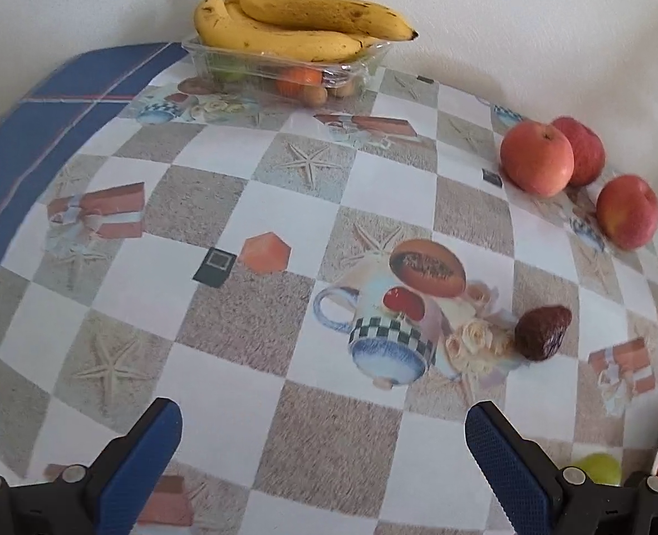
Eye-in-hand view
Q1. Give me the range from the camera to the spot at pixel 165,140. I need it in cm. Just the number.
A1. 25.7

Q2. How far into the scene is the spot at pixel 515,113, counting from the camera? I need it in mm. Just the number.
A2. 360

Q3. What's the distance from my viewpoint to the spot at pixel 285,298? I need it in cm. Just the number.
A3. 19.7

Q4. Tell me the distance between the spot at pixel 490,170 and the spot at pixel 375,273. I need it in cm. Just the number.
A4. 17.4

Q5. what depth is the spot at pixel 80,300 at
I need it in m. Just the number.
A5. 0.179

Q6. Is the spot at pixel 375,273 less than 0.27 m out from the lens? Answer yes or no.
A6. Yes

